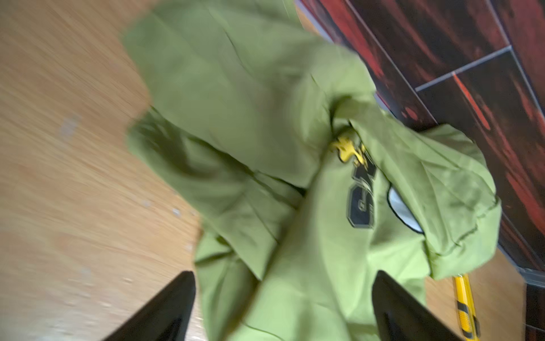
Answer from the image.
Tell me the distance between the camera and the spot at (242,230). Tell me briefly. Roughly 14.2 cm.
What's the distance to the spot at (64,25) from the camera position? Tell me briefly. 16.2 cm from the camera.
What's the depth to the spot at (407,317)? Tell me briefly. About 6.6 cm from the camera.
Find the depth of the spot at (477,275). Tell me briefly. About 43.7 cm.
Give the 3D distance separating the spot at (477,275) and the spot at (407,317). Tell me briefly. approx 57.8 cm
